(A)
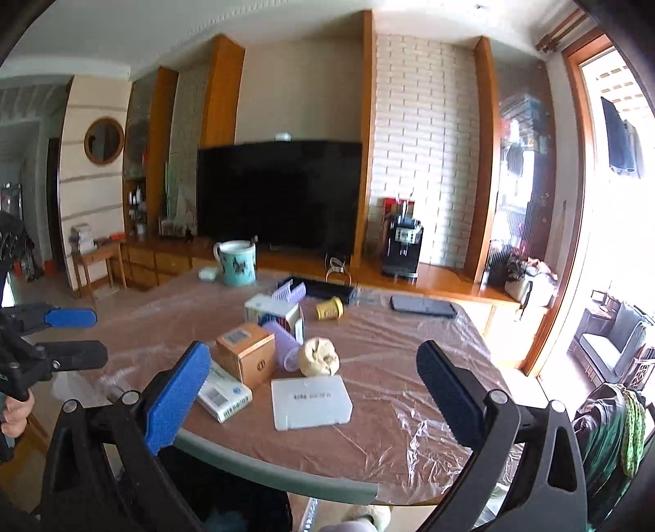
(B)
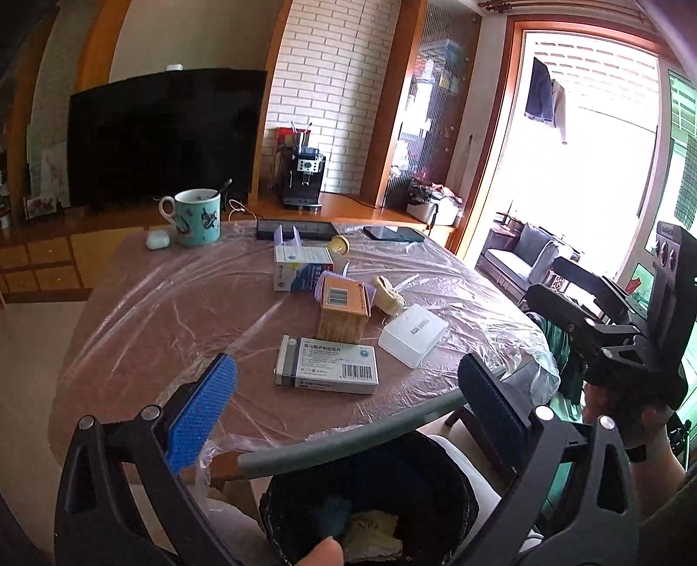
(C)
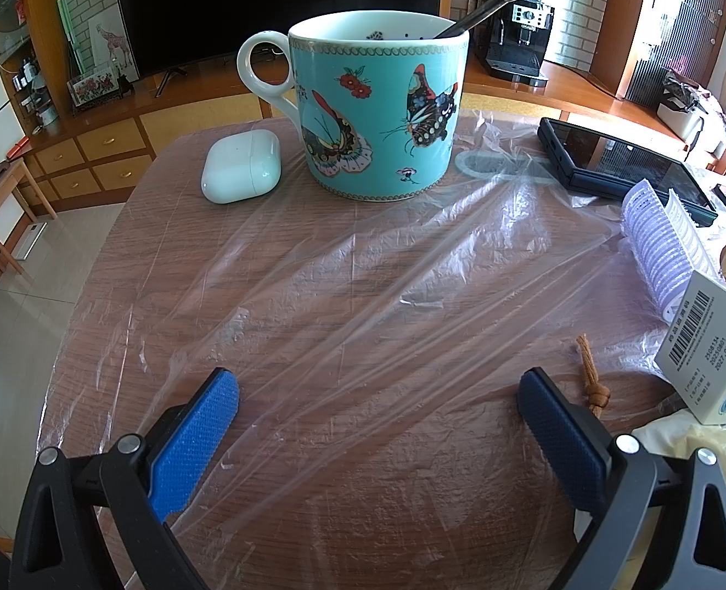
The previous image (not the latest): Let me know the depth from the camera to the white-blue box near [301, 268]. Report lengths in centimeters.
Approx. 34.1 cm
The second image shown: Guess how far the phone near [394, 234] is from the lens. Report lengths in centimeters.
Approx. 59.2 cm
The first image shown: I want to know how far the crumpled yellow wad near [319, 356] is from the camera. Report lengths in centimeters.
Approx. 29.8 cm
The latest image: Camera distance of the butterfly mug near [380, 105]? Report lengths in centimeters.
Approx. 11.7 cm
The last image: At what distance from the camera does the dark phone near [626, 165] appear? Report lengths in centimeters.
Approx. 16.3 cm
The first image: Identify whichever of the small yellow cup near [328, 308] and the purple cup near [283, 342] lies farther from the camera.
The small yellow cup
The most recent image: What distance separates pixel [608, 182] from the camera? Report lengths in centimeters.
Approx. 15.2 cm
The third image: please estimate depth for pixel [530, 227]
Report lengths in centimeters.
Approx. 14.7 cm
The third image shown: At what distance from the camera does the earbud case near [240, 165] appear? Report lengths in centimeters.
Approx. 15.8 cm
